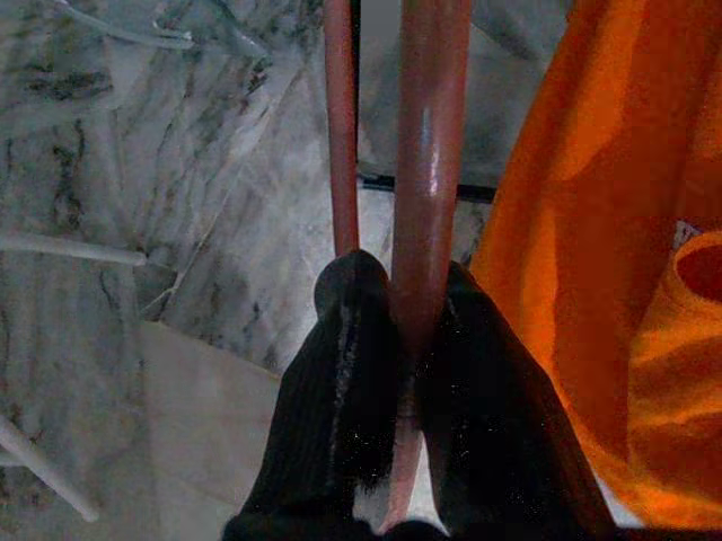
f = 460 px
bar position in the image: <425, 193>
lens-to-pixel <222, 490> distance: 27.9 inches
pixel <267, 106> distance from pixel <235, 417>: 22.4 inches
